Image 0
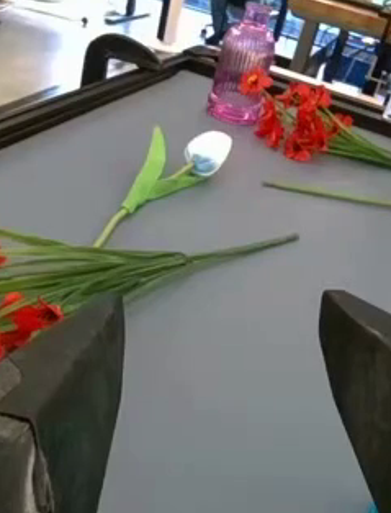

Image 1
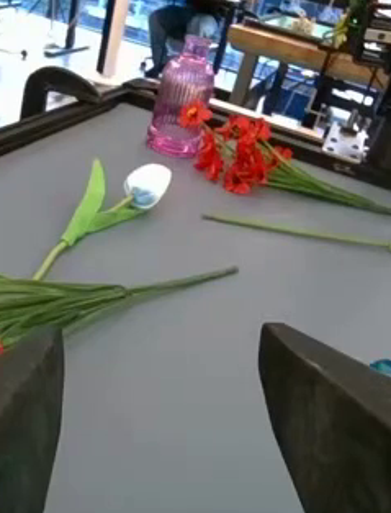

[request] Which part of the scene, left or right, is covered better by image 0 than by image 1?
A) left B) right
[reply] A)
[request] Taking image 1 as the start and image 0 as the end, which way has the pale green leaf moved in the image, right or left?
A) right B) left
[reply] A)
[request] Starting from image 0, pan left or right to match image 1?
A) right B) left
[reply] A)
